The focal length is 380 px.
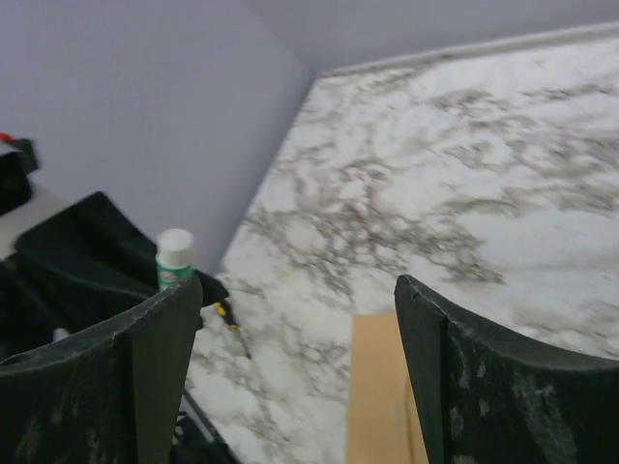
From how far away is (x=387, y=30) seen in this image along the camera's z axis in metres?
0.672

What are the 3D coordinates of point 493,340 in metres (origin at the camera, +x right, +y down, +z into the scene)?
(0.039, 0.023, 0.081)

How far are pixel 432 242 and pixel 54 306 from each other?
0.417 m

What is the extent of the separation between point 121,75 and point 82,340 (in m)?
0.716

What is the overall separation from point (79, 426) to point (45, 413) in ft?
0.036

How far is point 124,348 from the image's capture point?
89 mm

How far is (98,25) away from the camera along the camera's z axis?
630mm

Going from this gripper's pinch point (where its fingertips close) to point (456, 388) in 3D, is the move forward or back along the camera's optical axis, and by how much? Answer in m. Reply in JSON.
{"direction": "back", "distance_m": 0.063}

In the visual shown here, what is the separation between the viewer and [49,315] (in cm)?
23.9

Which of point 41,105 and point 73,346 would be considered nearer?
point 73,346

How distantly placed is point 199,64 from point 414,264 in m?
0.576

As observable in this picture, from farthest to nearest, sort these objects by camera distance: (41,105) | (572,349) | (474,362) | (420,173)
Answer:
1. (41,105)
2. (420,173)
3. (572,349)
4. (474,362)

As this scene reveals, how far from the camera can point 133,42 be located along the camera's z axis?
2.193 feet

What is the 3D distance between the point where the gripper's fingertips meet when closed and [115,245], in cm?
16.6

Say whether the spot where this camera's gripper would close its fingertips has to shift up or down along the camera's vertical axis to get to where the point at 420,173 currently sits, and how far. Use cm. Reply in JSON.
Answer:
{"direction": "up", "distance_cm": 11.0}

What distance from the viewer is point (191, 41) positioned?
730mm

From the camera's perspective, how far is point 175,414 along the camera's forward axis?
0.120 metres

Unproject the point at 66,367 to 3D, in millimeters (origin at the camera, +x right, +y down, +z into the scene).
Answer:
(-45, 25, 69)

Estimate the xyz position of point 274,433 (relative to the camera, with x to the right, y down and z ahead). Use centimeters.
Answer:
(-5.5, 28.6, 54.1)

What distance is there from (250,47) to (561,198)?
672 millimetres

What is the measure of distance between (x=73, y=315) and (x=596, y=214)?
1.550 ft

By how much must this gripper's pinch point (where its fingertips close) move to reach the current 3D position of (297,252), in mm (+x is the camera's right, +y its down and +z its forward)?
(-21, 12, 520)

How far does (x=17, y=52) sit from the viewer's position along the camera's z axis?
574 millimetres

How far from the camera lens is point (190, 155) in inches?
30.41

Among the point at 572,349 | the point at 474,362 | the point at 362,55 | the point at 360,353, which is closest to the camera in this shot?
the point at 474,362

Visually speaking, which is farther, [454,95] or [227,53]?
[227,53]
